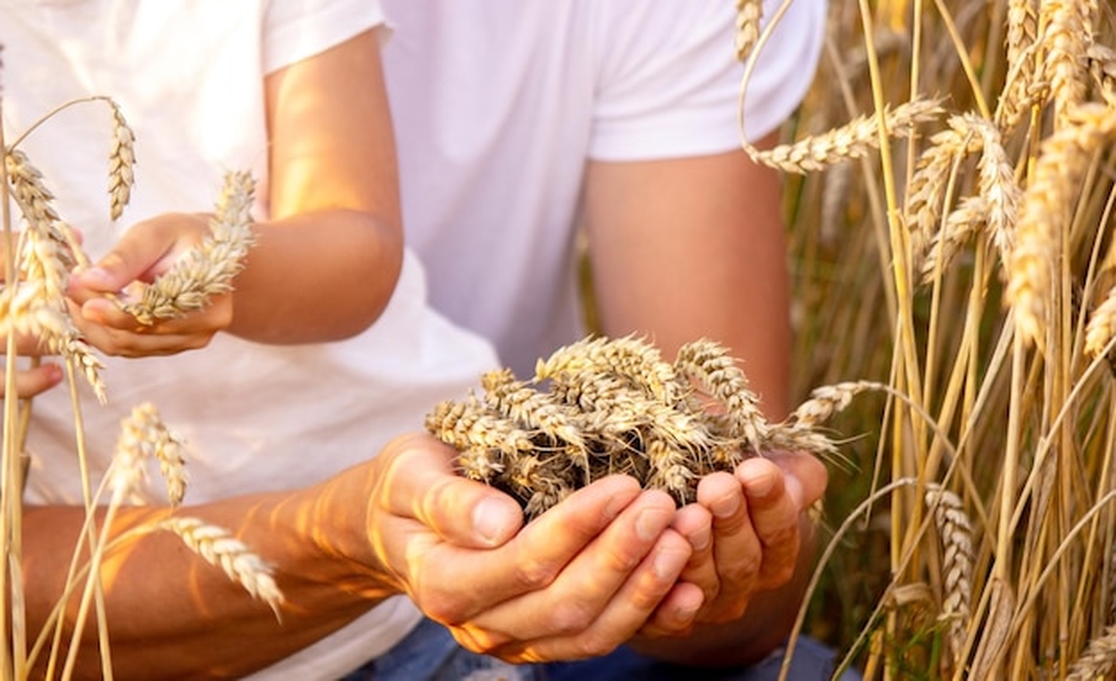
- camera depth of the bundle of wheat ears located at (619, 419): 1.052 meters
- the bundle of wheat ears located at (619, 419) max extent: 0.210 meters
